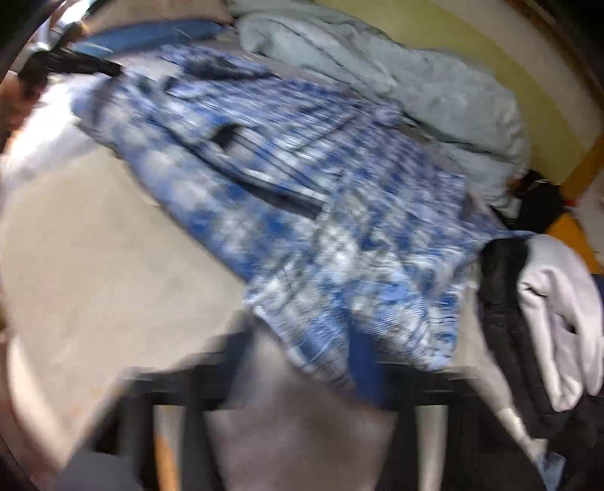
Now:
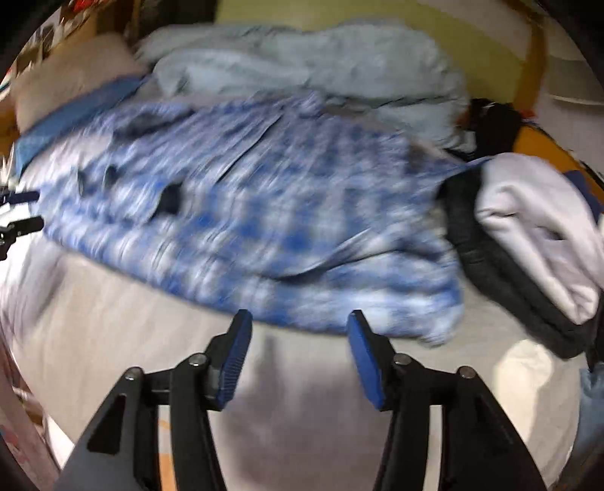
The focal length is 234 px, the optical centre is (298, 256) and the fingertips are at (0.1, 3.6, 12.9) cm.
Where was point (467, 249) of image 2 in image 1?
[498, 311]
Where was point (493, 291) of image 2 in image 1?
[501, 356]
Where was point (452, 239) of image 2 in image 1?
[483, 296]
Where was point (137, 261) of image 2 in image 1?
[171, 180]
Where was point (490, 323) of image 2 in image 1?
[488, 383]
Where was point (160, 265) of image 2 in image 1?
[193, 194]
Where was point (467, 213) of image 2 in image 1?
[506, 278]
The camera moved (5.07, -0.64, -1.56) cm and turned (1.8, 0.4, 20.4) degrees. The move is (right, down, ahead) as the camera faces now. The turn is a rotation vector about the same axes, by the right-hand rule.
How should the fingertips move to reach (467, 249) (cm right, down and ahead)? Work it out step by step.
In image 1: (498, 311)
Lens distortion: too large to triangulate
Estimated depth ~ 21.7 cm
Right of the camera ~ 19.5 cm
Down from the camera ~ -0.9 cm
Offset = (right, down, depth) - fingertips = (19.5, -0.9, 21.7) - (0.1, 3.6, 12.9) = (19.4, -4.5, 8.8) cm
Between the fingers? no
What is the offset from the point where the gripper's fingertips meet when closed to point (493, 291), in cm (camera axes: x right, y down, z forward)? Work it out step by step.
In image 1: (501, 356)
Lens distortion: too large to triangulate
Estimated depth ~ 19.4 cm
Right of the camera ~ 22.3 cm
Down from the camera ~ 4.0 cm
Offset = (right, down, depth) - fingertips = (22.3, 4.0, 19.4) - (0.1, 3.6, 12.9) = (22.2, 0.4, 6.5) cm
Between the fingers? no
